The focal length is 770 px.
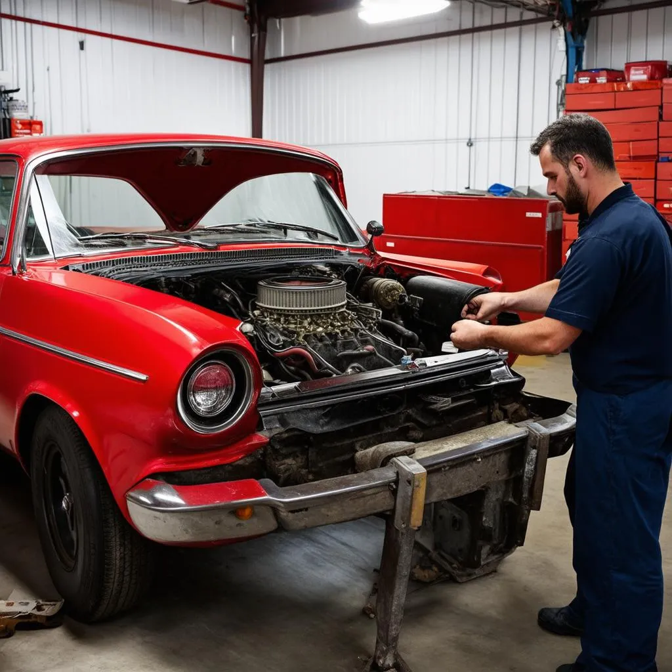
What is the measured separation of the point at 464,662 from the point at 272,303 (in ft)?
4.64

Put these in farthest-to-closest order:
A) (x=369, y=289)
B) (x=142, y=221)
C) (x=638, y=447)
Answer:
(x=142, y=221), (x=369, y=289), (x=638, y=447)

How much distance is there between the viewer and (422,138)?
1126 centimetres

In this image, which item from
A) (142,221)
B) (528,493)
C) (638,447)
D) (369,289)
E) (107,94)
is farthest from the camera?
(107,94)

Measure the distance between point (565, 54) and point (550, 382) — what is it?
500cm

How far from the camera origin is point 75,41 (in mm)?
10711

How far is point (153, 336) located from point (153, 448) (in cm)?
31

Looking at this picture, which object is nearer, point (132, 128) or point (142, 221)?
point (142, 221)

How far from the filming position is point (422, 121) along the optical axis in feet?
36.8

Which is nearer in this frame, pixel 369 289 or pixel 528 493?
pixel 528 493

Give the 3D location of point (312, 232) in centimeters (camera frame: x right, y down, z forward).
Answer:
(-12, -51, 380)

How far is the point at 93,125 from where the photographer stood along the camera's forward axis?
1108 cm

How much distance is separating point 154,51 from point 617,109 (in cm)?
709

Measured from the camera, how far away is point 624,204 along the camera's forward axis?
2.17 meters

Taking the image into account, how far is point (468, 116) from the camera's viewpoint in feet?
35.0

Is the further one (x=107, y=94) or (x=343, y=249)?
(x=107, y=94)

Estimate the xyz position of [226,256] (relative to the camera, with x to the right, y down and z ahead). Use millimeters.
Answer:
(-462, -335, 3234)

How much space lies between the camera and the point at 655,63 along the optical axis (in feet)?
26.2

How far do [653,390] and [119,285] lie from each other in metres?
1.68

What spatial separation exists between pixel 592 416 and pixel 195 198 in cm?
229

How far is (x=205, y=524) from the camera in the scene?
6.82 feet

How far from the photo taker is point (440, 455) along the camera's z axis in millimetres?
2336

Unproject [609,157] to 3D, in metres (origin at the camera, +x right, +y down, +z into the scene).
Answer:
(0.79, -0.52, 2.23)
